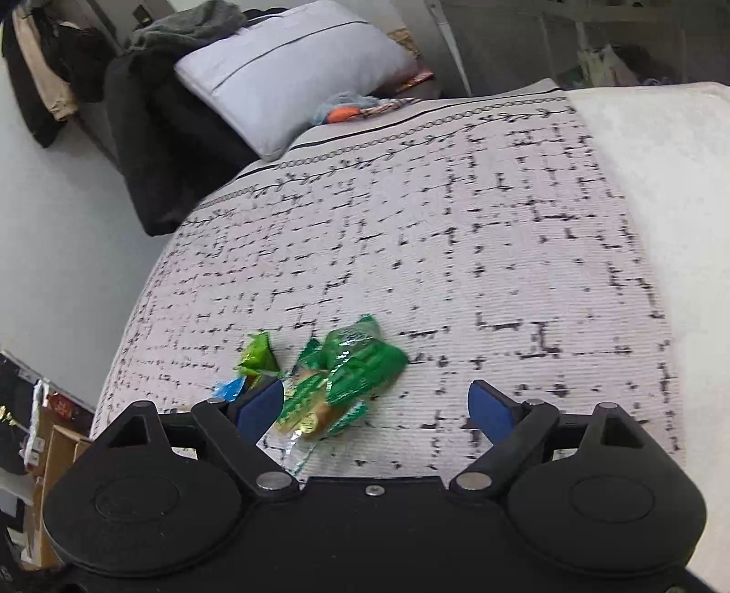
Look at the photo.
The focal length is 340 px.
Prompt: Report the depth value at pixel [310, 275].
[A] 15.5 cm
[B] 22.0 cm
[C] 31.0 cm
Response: [C]

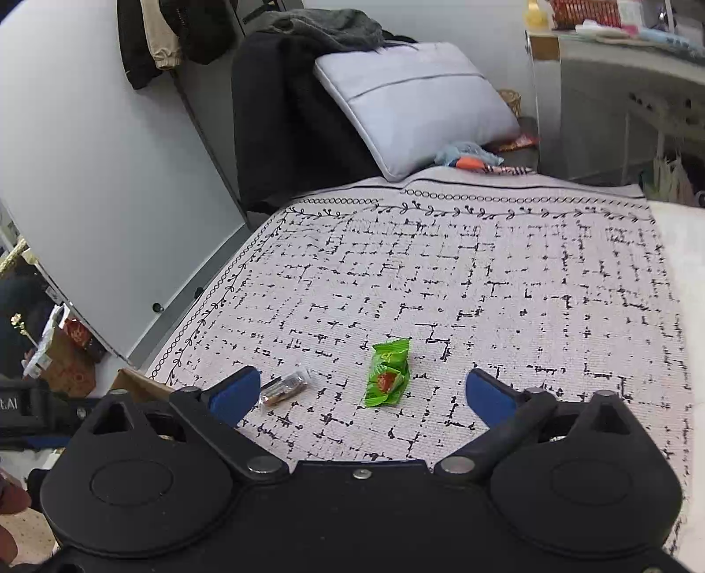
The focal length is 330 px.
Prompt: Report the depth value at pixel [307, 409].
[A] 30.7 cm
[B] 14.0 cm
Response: [A]

